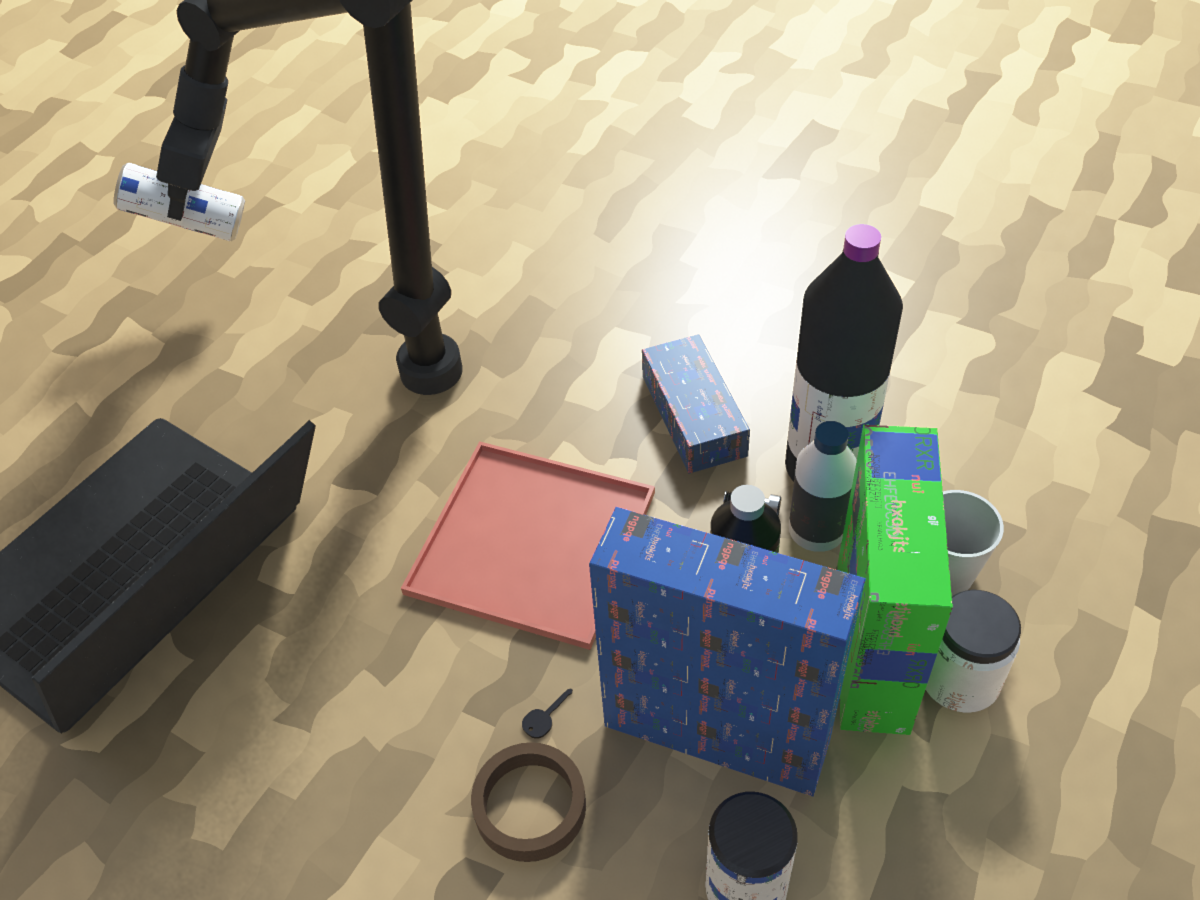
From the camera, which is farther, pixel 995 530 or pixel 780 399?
pixel 780 399

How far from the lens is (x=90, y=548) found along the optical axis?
4.092 feet

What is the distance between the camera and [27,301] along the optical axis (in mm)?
1498

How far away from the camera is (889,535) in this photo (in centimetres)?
96.9

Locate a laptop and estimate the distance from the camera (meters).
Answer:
(119, 548), 1.245 meters

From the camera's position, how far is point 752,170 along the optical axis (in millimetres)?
1590

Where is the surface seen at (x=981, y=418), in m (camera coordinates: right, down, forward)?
(0.406, -0.033, 1.315)

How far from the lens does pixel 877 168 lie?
5.186 feet

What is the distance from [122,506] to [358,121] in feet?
2.220

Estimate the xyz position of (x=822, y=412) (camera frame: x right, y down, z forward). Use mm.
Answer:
(209, -35, 1164)

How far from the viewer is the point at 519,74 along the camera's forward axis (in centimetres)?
174.6

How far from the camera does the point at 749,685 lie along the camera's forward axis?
0.954 m

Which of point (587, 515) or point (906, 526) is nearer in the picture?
point (906, 526)

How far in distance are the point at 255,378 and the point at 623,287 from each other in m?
0.438

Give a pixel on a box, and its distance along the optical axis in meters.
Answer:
(896, 575), 0.945 meters

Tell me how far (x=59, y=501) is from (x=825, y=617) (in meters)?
0.836

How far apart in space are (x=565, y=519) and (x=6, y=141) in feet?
3.378

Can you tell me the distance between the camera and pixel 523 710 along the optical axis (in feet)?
3.691

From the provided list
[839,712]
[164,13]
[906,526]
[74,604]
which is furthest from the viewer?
[164,13]
